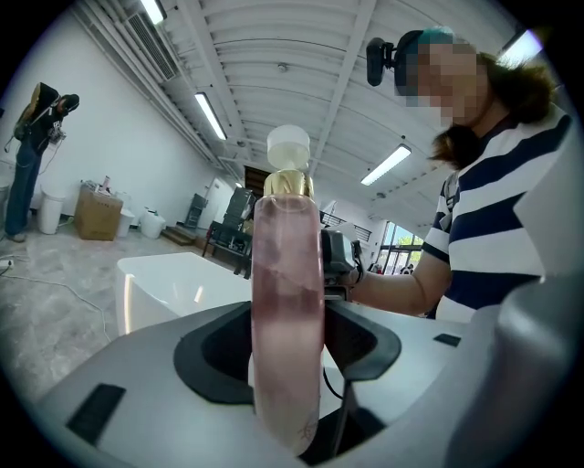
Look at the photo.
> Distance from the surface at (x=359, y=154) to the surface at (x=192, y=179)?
4.35 m
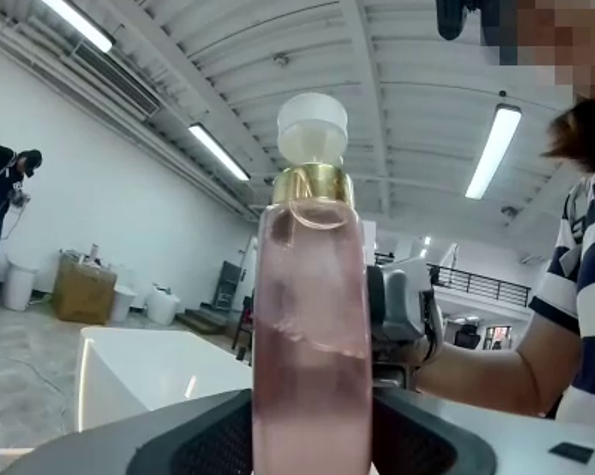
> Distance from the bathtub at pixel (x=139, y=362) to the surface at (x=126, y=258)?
3.06 m
